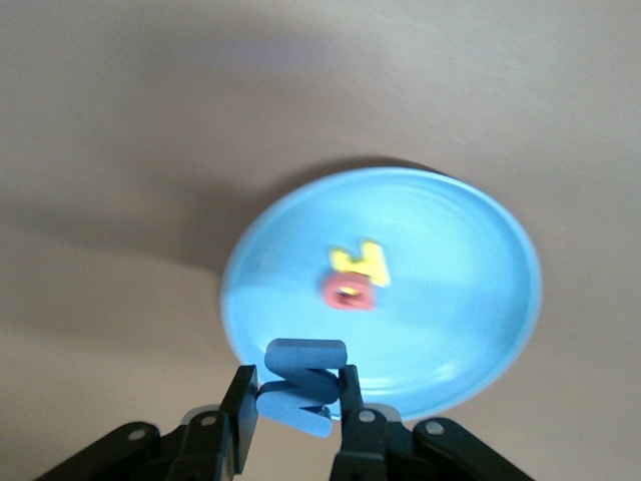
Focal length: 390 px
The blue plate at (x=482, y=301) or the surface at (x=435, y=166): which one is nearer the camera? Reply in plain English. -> Comparing the blue plate at (x=482, y=301) and the surface at (x=435, y=166), the smaller distance from the camera belongs to the surface at (x=435, y=166).
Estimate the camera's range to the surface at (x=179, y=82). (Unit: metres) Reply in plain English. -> The distance from the camera to the surface at (x=179, y=82) is 0.204 metres.
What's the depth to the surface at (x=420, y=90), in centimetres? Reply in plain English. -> In this image, the depth of the surface at (x=420, y=90) is roughly 20.7 centimetres.
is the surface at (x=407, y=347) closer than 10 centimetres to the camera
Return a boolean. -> False
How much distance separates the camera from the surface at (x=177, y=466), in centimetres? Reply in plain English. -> The estimated depth of the surface at (x=177, y=466) from the camera is 8.9 centimetres.
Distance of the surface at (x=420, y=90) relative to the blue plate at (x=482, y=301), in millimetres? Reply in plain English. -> The segment joining the blue plate at (x=482, y=301) and the surface at (x=420, y=90) has a length of 146 millimetres.
